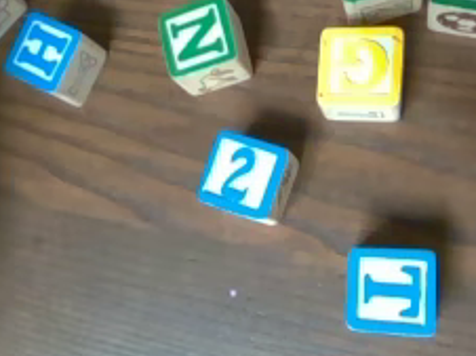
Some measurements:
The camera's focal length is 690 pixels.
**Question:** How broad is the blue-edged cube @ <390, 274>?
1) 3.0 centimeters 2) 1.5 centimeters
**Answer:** 1

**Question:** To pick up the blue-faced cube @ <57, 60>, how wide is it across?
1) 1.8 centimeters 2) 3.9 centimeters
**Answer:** 2

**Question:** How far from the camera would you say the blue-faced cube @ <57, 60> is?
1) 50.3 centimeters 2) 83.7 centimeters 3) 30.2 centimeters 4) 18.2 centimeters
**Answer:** 3

